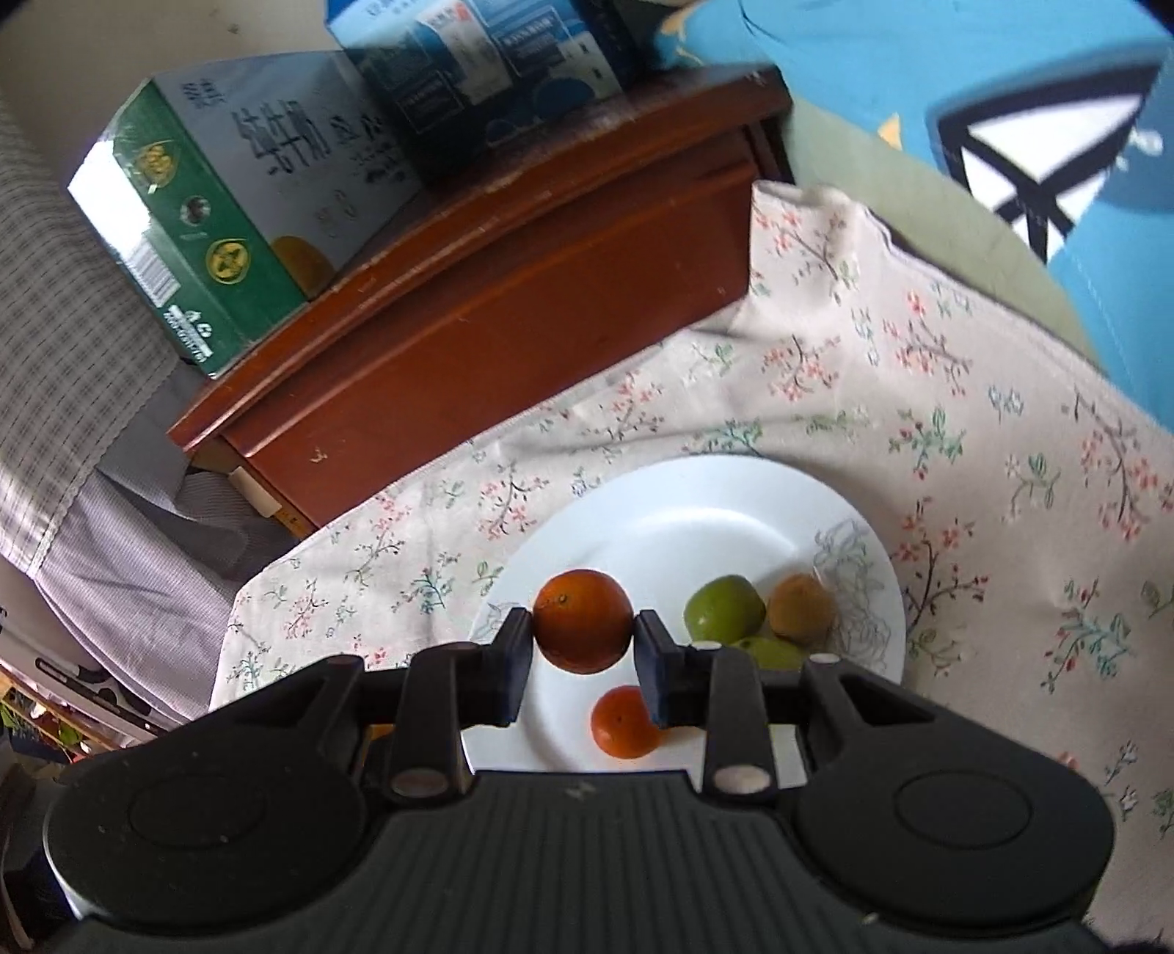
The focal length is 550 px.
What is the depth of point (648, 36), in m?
0.38
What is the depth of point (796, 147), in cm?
26.7
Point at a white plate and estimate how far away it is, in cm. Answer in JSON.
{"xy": [666, 528], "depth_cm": 27.5}
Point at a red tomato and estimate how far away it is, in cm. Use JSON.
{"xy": [621, 726], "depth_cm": 19.2}
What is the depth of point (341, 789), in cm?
5.2
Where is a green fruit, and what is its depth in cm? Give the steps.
Location: (727, 610)
Edge pixels: (687, 630), (758, 594)
Apparent size = sqrt((758 - 687)^2 + (630 - 594)^2) = 80 px
True size ≈ 3.2 cm
Distance from the camera = focal length * true size / apparent size = 550 * 3.2 / 80 = 22.0 cm
